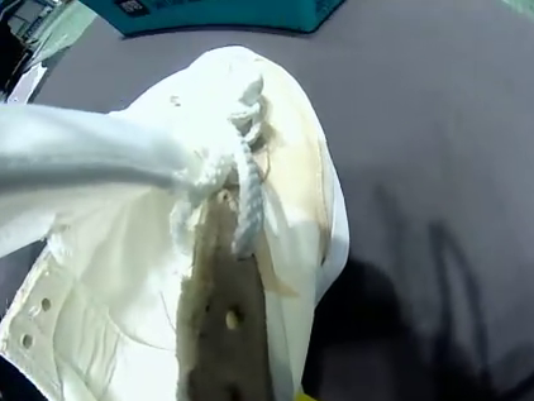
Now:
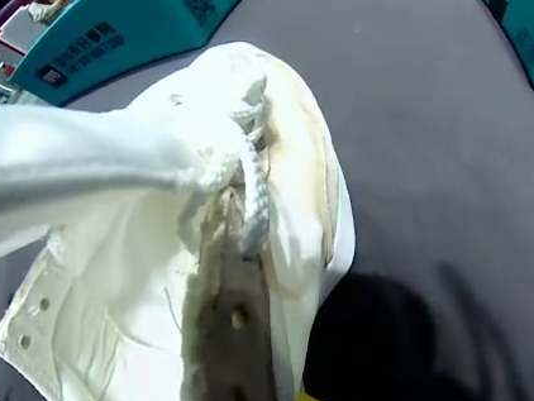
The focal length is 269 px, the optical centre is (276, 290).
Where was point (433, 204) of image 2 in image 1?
[469, 264]
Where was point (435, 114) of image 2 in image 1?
[496, 190]
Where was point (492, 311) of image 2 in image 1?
[482, 352]
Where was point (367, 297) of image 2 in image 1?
[404, 318]
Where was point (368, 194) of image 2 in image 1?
[427, 242]
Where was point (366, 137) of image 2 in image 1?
[439, 193]
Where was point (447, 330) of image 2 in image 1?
[448, 355]
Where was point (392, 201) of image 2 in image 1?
[442, 253]
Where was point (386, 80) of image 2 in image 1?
[468, 144]
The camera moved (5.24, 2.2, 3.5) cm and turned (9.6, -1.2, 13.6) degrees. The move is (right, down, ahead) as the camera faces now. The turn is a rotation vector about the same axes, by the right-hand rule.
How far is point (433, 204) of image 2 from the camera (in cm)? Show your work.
Match in image 1: (469, 264)
Lens distortion: too large to triangulate
Estimated depth ≈ 12.5 cm
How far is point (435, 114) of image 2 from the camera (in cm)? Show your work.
Match in image 1: (496, 190)
Lens distortion: too large to triangulate
Estimated depth ≈ 12.3 cm
